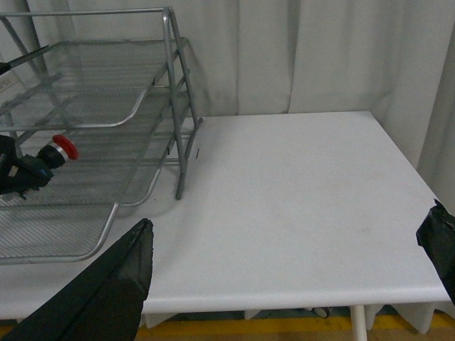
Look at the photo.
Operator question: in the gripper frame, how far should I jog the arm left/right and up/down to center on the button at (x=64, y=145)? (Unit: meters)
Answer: left 0.231 meters, down 0.129 meters
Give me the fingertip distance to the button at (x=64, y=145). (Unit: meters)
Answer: 0.376 meters
